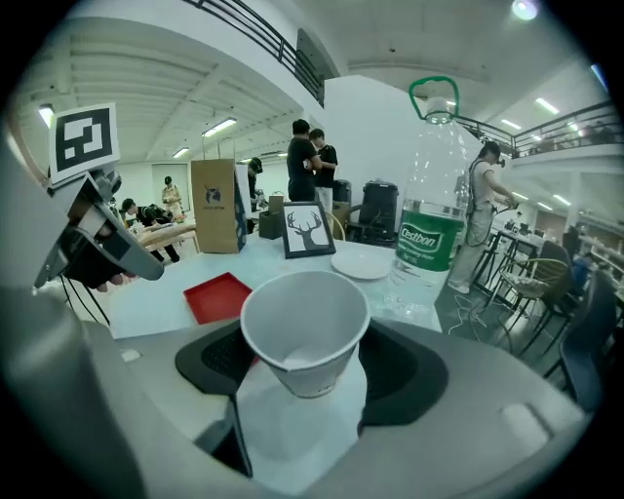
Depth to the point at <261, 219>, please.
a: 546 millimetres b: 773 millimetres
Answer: a
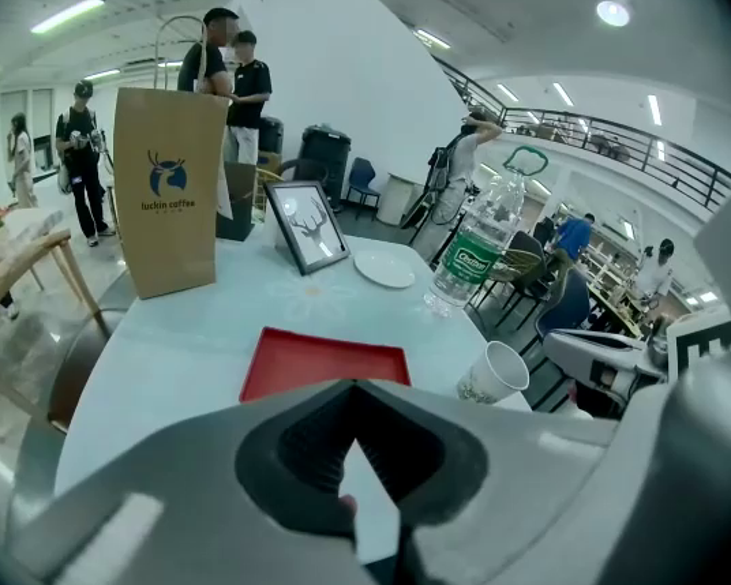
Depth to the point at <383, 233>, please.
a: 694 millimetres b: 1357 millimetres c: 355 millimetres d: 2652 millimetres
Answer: d
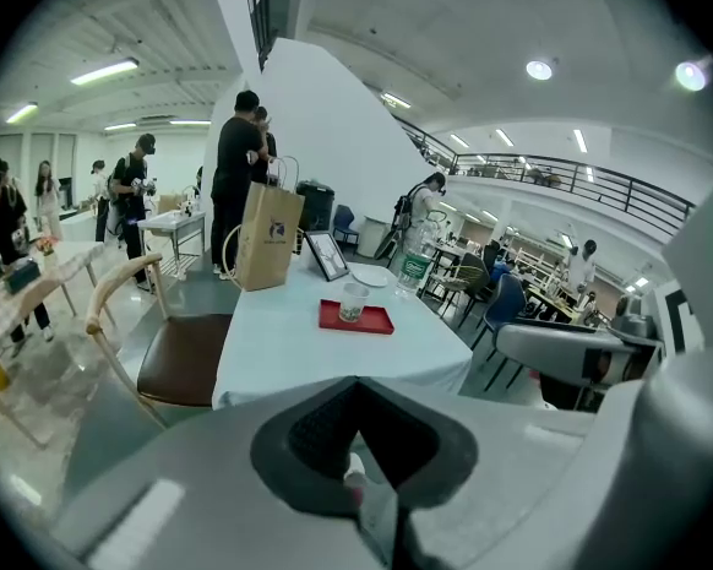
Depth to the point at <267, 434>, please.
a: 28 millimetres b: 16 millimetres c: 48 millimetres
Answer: c
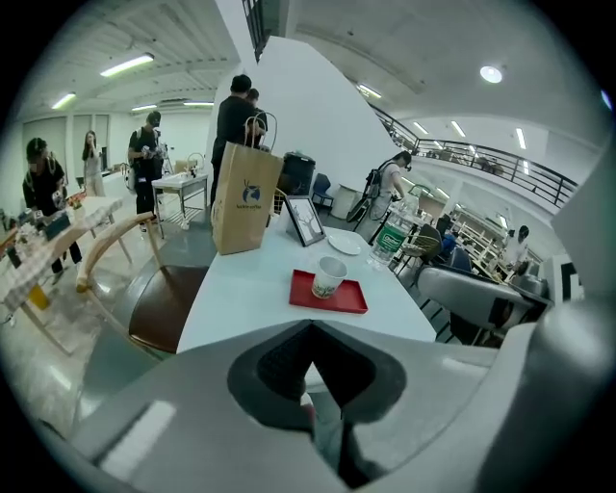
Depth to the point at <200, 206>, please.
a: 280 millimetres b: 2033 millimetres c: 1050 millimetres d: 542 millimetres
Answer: b
